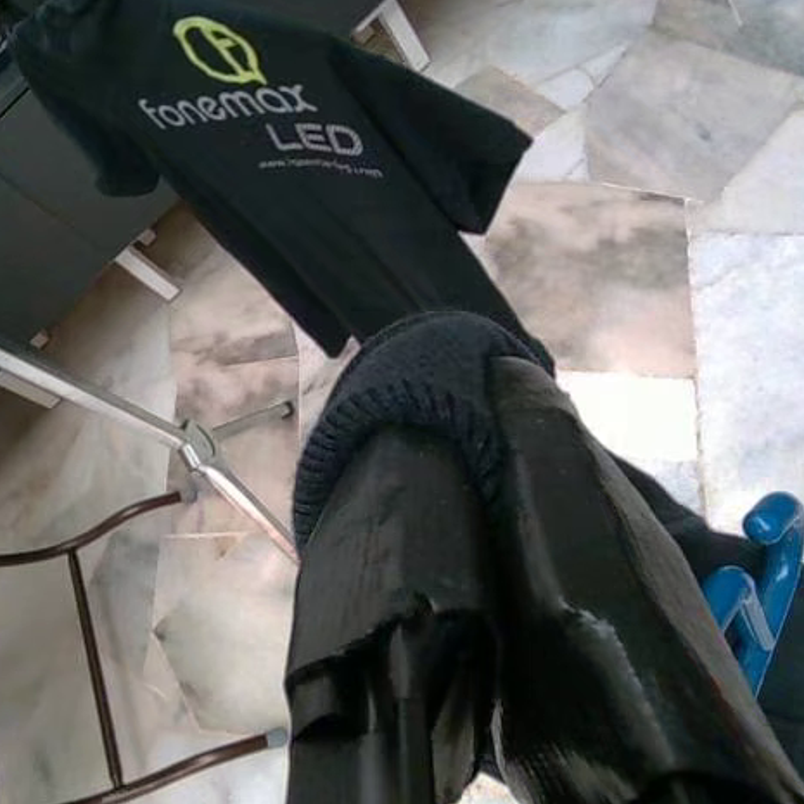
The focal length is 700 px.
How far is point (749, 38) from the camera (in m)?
1.094
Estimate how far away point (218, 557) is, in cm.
120.5
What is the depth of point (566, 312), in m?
1.053
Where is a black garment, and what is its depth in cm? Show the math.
Location: (329, 165)
Endpoints: (17, 32), (482, 269)
Span in the image = √((482 − 17)² + (269 − 32)²) = 522 px
Actual span ≈ 49.0 cm
Depth = focal length × actual span / span in the image = 700 × 49.0 / 522 = 65.7 cm
